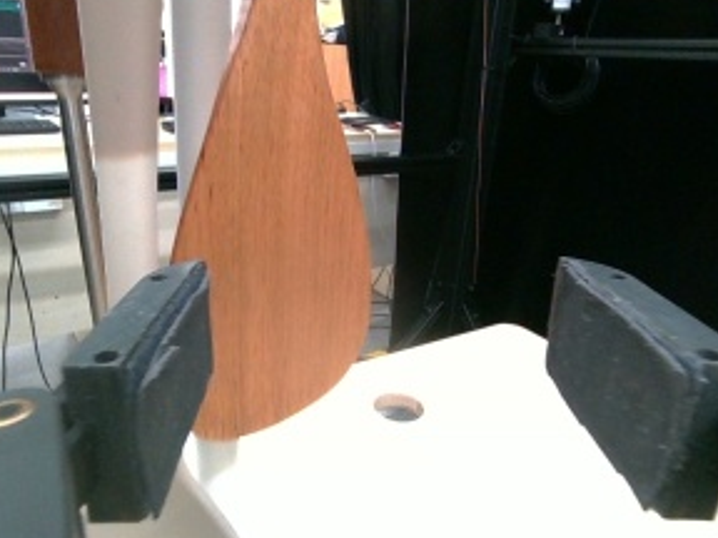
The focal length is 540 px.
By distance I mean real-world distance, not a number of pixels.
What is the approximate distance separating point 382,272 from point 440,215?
1.952ft

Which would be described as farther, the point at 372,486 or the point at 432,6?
the point at 432,6

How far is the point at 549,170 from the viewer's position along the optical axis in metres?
1.42

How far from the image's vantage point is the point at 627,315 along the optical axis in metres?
0.08

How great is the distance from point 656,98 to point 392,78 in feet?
3.39

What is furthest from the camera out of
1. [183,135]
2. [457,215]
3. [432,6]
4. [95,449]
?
[457,215]

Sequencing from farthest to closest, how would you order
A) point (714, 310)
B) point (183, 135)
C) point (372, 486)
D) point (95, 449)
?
1. point (714, 310)
2. point (372, 486)
3. point (183, 135)
4. point (95, 449)

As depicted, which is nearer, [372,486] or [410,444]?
[372,486]

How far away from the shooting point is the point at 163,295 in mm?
86

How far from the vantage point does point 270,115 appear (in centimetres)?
13.8

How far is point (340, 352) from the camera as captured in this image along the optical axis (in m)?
0.18

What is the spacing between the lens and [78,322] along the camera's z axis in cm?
137.3

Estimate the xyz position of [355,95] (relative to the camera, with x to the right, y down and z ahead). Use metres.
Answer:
(-0.018, -0.699, 2.173)

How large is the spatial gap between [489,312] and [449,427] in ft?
3.93

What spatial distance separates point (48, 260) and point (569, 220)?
1.30 m

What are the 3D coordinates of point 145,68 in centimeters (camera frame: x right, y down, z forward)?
(-5.0, -4.7, 12.4)

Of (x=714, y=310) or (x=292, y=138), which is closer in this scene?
(x=292, y=138)

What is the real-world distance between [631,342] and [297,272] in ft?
0.32

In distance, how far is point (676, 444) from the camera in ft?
0.24

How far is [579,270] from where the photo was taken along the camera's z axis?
0.10 m

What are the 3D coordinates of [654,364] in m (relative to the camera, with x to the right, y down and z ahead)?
(0.041, 0.013, 0.077)

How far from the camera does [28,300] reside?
50.25 inches

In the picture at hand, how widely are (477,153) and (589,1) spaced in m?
0.41
